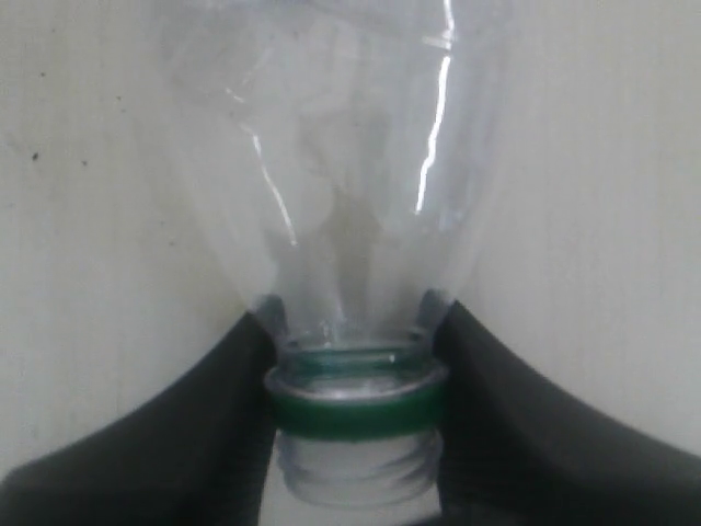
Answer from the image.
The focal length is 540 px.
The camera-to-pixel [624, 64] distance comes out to 0.131 meters.
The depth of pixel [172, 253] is 0.139 meters.
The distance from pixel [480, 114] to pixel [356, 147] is 0.032 meters.
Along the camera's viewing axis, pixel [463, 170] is 0.135 meters out.
